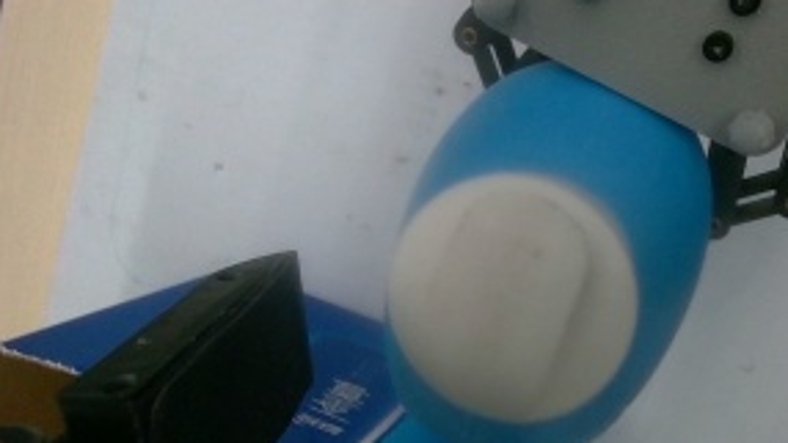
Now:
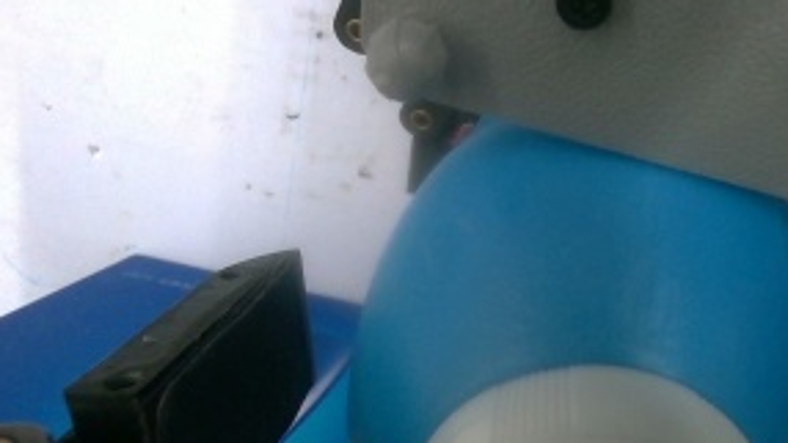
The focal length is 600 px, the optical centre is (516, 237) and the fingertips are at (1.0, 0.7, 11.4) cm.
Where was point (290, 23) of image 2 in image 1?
[417, 79]
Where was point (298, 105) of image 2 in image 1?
[409, 151]
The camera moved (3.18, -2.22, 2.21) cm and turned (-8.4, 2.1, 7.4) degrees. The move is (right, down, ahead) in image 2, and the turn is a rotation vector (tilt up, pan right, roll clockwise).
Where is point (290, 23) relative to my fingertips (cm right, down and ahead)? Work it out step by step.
Same point in image 1: (417, 79)
Lens distortion: small
Without the rotation = (417, 79) rotated by (8.4, -2.1, -7.4) degrees = (362, -4)
Disparity in x = 362 - 290 = 72 px
Pixels from centre = 362 - 516 = -154 px
Depth = (focal length * move right - pixels from centre * move ahead) / disparity = (600 * 3.18 - (-154) * 2.21) / 72 = (1908 - (-340.34)) / 72 = 2248.34 / 72 = 31.2 cm
Right of the camera = (x - centre x) * depth / focal length = (290 - 516) * 31.2 / 600 = -11.8 cm
Down from the camera = (y - centre y) * depth / focal length = (23 - 237) * 31.2 / 600 = -11.1 cm
From the fingertips = (right, down, depth) - fingertips = (-11.8, -11.1, 31.2) - (1.0, 0.7, 11.4) = (-12.8, -11.8, 19.8) cm
Between the fingers? no
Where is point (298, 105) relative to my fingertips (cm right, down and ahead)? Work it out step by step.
Same point in image 1: (409, 151)
Lens distortion: small
Without the rotation = (409, 151) rotated by (8.4, -2.1, -7.4) degrees = (366, 75)
Disparity in x = 366 - 298 = 68 px
Pixels from centre = 366 - 516 = -150 px
Depth = (focal length * move right - pixels from centre * move ahead) / disparity = (600 * 3.18 - (-150) * 2.21) / 68 = (1908 - (-331.5)) / 68 = 2239.5 / 68 = 32.9 cm
Right of the camera = (x - centre x) * depth / focal length = (298 - 516) * 32.9 / 600 = -12.0 cm
Down from the camera = (y - centre y) * depth / focal length = (105 - 237) * 32.9 / 600 = -7.2 cm
From the fingertips = (right, down, depth) - fingertips = (-12.0, -7.2, 32.9) - (1.0, 0.7, 11.4) = (-13.0, -7.9, 21.5) cm
Between the fingers? no
